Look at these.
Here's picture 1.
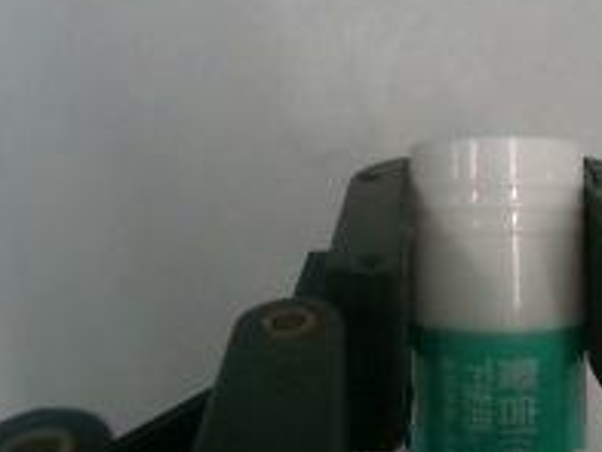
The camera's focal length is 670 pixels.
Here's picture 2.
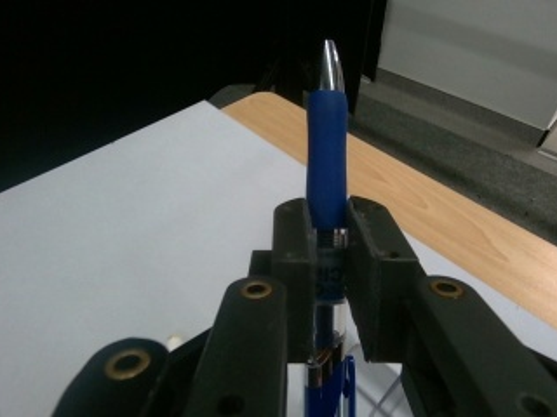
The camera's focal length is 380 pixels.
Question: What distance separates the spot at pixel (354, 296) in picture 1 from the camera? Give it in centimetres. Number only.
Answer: 7.3

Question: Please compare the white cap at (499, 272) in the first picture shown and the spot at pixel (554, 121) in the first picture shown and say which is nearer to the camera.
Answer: white cap at (499, 272) in the first picture shown

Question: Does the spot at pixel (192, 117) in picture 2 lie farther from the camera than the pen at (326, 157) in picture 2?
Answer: yes

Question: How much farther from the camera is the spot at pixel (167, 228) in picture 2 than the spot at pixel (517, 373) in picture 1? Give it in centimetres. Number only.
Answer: 25.7

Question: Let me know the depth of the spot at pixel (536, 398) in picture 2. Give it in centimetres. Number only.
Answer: 4.4

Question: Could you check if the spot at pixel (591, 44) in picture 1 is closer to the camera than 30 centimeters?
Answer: yes

